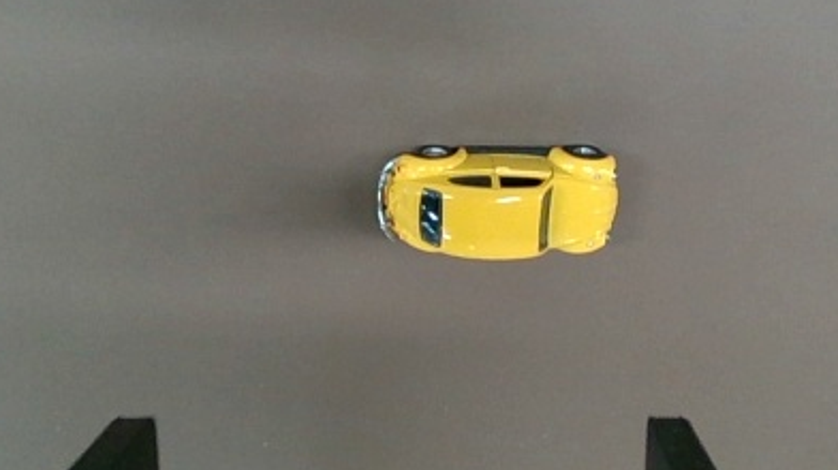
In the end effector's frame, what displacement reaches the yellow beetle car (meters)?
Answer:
Right: 0.028 meters, up: 0.011 meters and forward: 0.192 meters
